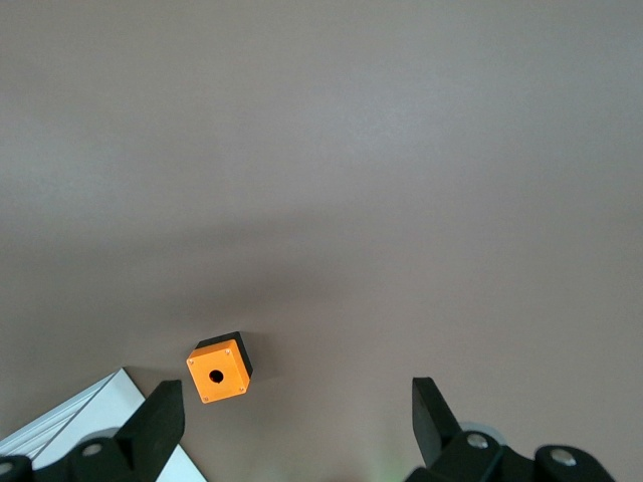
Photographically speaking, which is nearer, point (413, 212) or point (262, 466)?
point (413, 212)

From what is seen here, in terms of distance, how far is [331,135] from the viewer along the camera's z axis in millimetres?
580

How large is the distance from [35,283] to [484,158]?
0.74 metres

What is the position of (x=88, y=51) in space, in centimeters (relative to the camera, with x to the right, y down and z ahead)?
(-34.1, -27.7, 55.8)

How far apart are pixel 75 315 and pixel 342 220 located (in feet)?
1.55

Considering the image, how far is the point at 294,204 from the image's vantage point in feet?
1.98

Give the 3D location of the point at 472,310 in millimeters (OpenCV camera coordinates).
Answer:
(244, 112, 636)

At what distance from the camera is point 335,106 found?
0.57 m

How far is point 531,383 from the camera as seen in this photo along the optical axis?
2.173ft

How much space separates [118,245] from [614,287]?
0.80 metres

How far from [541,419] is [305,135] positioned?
24.86 inches

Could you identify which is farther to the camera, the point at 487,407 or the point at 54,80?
the point at 487,407

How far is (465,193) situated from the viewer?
23.46 inches

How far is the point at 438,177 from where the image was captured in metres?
0.59

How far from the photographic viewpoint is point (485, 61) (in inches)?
21.87

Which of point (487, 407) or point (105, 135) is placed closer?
point (105, 135)

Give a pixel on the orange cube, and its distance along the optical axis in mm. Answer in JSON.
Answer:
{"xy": [218, 369], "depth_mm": 588}

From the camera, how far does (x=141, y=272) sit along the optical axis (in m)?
0.63
